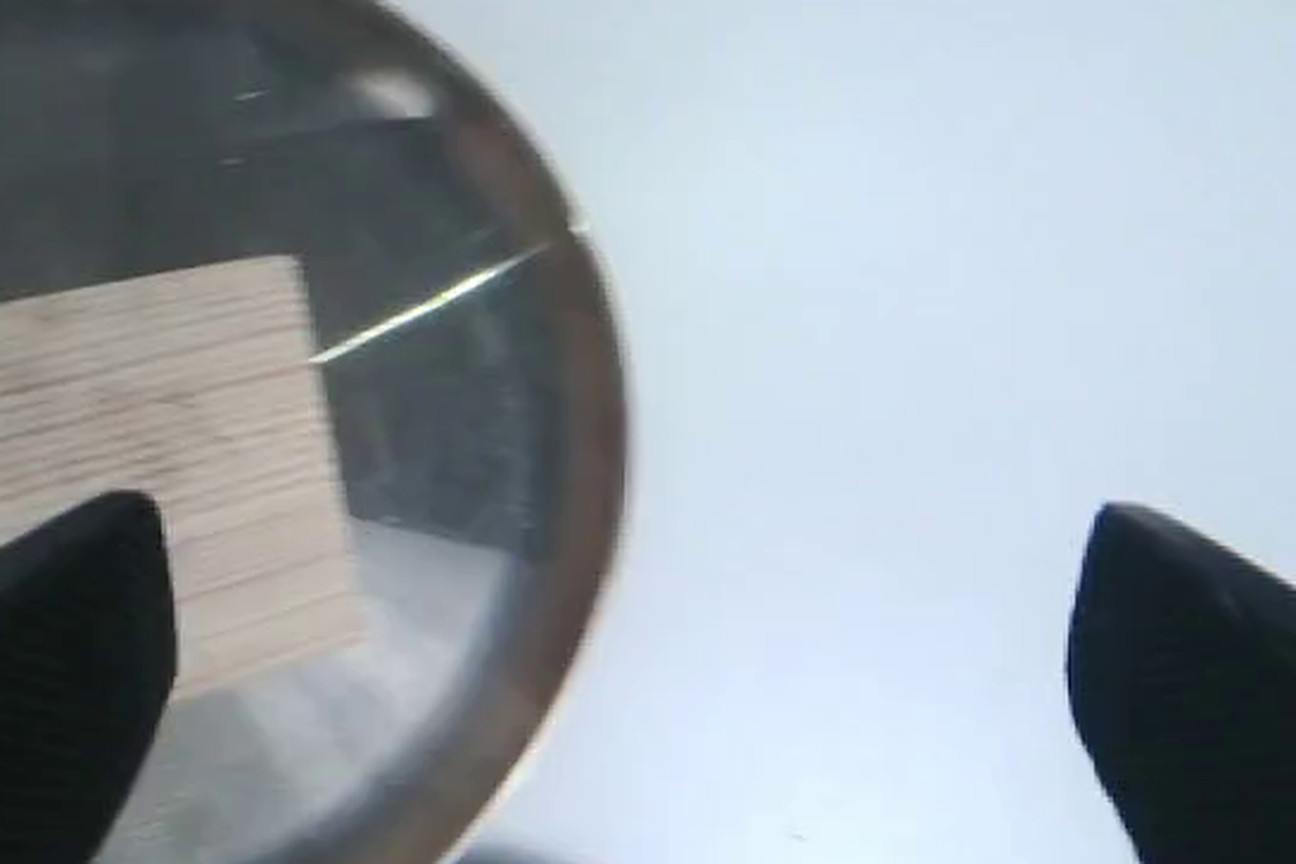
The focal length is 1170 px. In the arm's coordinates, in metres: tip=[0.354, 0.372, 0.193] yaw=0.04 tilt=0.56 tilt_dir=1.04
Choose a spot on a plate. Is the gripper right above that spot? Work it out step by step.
Plate: pixel (98, 100)
Going straight down, the gripper lands at: (360, 517)
Offset right in the image ≈ -0.067 m
Offset up in the image ≈ 0.101 m
Image right, in the arm's axes = (cos(yaw), sin(yaw)) = (cos(0.04), sin(0.04)) = (0.999, 0.040)
Image up, in the arm's axes = (-sin(yaw), cos(yaw)) = (-0.040, 0.999)
Move = offset right × image right + offset up × image up = -0.067 × (0.999, 0.040) + 0.101 × (-0.040, 0.999) = (-0.071, 0.098) m
New position = tip + move = (0.354, 0.372) + (-0.071, 0.098) = (0.283, 0.470) m
Length of the move = √((-0.071)² + 0.098²) = 0.121 m
Lined up (within 0.02 m)? 0.121 ≥ 0.02, so no
